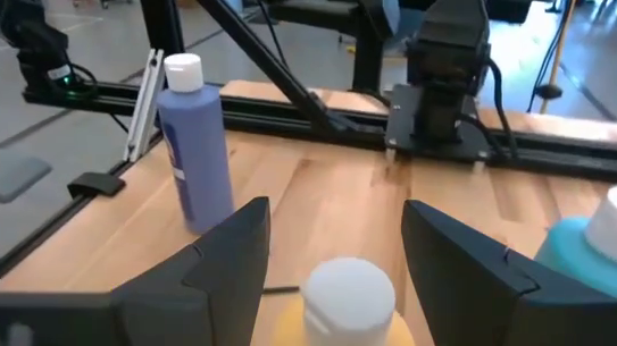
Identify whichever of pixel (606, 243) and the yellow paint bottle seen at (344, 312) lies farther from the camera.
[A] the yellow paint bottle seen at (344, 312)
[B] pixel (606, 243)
[B] pixel (606, 243)
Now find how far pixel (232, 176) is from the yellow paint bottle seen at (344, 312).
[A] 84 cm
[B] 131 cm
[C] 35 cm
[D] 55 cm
[C] 35 cm
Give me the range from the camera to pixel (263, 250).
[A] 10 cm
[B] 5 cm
[A] 10 cm
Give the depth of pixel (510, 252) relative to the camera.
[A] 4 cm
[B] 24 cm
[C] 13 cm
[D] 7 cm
[D] 7 cm
